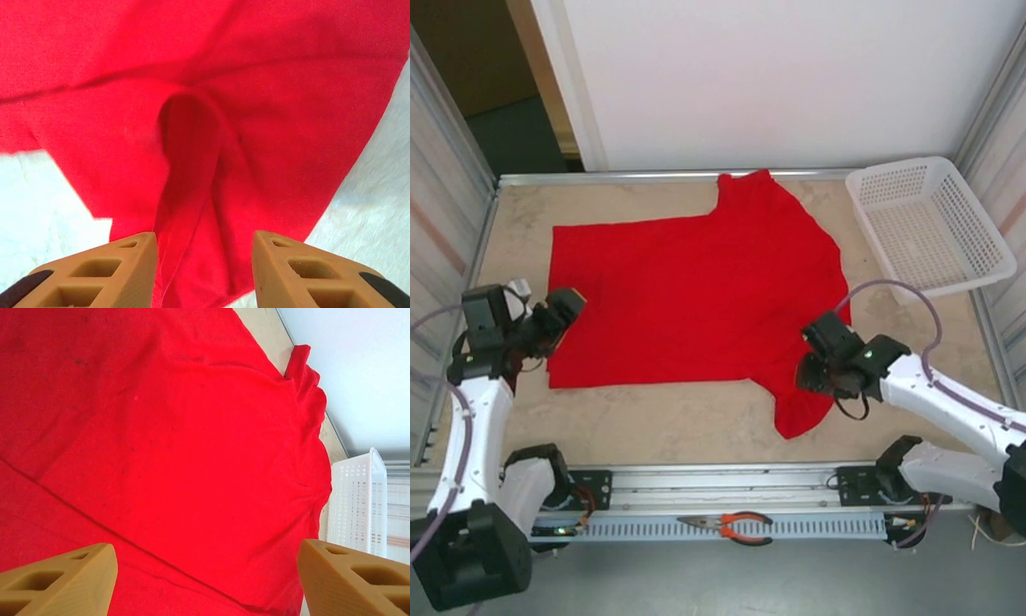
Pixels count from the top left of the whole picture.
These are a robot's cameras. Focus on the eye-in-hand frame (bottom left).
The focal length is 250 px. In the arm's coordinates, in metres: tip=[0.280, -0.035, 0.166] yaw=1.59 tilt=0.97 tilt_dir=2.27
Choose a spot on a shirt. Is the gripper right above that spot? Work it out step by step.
Shirt: at (179, 449)
Spot straight below the gripper: (61, 514)
Offset right in the image ≈ 0.121 m
Offset up in the image ≈ 0.064 m
Image right, in the arm's axes = (cos(yaw), sin(yaw)) = (cos(1.59), sin(1.59)) = (-0.019, 1.000)
Image up, in the arm's axes = (-sin(yaw), cos(yaw)) = (-1.000, -0.019)
Move = offset right × image right + offset up × image up = 0.121 × (-0.019, 1.000) + 0.064 × (-1.000, -0.019) = (-0.066, 0.120) m
Goal = tip + move = (0.280, -0.035) + (-0.066, 0.120) = (0.214, 0.085) m
Distance to move = √((-0.066)² + 0.120²) = 0.137 m
Lined up (within 0.02 m)? 0.137 ≥ 0.02, so no
